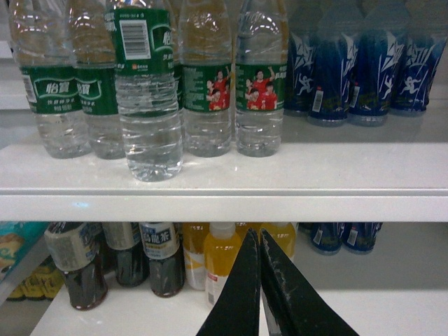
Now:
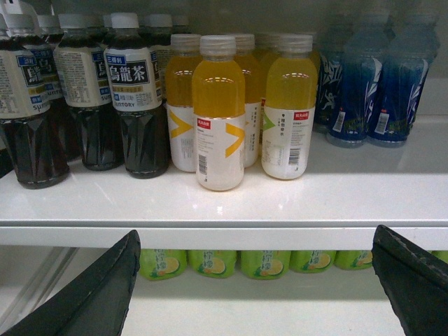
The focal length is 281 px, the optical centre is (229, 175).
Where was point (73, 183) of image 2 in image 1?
[111, 302]
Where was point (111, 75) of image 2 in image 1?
[144, 237]
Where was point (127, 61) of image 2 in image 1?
[156, 231]
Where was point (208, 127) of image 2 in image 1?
[216, 280]
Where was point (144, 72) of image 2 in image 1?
[168, 235]
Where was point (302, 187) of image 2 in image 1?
hidden
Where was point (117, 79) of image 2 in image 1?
[148, 241]
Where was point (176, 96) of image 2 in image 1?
[190, 245]
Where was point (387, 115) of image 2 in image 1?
[356, 233]
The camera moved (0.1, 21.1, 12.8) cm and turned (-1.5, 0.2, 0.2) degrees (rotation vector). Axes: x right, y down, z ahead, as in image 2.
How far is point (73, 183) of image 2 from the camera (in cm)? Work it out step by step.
In image 1: (111, 302)
Lens distortion: small
With the camera's turn undone = (111, 302) rotated by (1.5, -0.2, -0.2) degrees = (112, 294)
Disparity in y = 294 - 183 = 111 px
Pixels from centre = 294 - 175 = 119 px
Depth = (focal length * move down - pixels from centre * move ahead) / disparity = (281 * 21.1 - 119 * 12.8) / 111 = (5929.1 - 1523.2) / 111 = 4405.9 / 111 = 39.7 cm
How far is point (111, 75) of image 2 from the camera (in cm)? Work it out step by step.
In image 1: (144, 237)
Lens distortion: small
With the camera's turn undone = (144, 237) rotated by (1.5, -0.2, -0.2) degrees = (144, 230)
Disparity in y = 230 - 75 = 155 px
Pixels from centre = 230 - 175 = 55 px
Depth = (focal length * move down - pixels from centre * move ahead) / disparity = (281 * 21.1 - 55 * 12.8) / 155 = (5929.1 - 704) / 155 = 5225.1 / 155 = 33.7 cm
